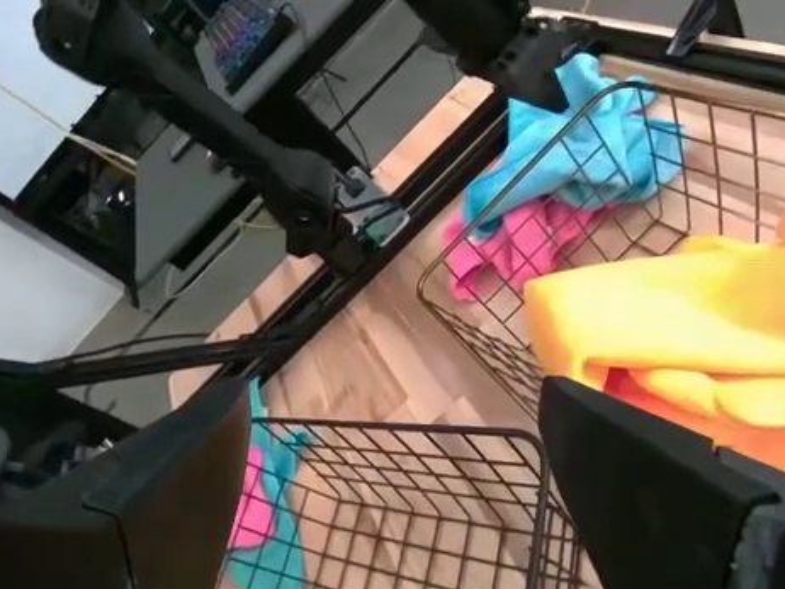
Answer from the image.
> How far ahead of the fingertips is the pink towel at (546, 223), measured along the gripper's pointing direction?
Approx. 410 millimetres.
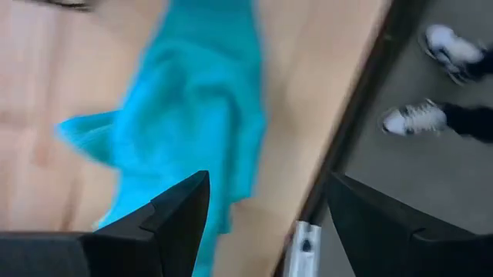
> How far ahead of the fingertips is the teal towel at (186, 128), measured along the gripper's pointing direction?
Approx. 96 millimetres.
